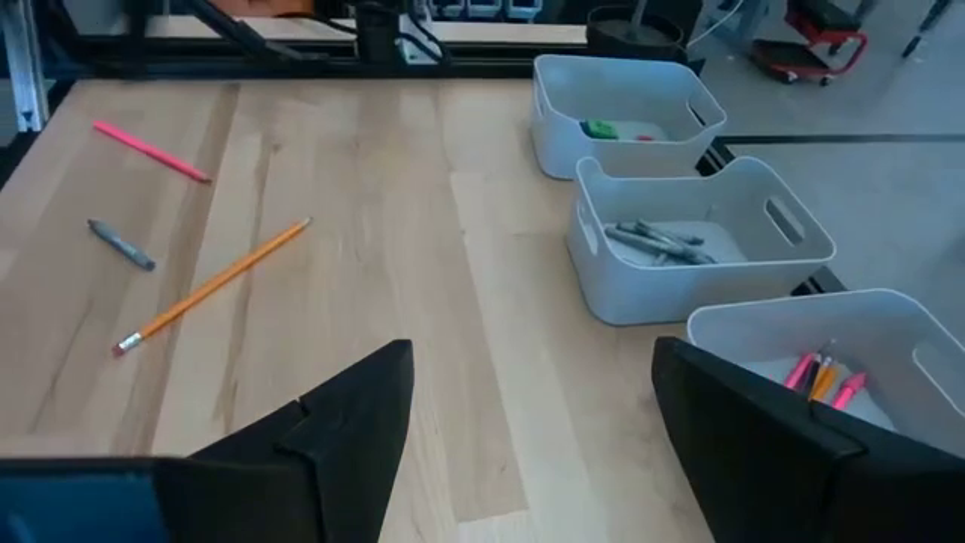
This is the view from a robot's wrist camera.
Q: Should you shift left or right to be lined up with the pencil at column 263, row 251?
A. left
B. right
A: A. left
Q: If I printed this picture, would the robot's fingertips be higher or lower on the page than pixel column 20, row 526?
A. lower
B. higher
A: B. higher
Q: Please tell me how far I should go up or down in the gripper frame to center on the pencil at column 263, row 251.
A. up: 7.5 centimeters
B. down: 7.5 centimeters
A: B. down: 7.5 centimeters
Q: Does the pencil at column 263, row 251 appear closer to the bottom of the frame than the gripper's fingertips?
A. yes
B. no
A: B. no
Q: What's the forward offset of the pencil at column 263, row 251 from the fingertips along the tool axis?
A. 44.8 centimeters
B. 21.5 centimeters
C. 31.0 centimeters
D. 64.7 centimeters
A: C. 31.0 centimeters
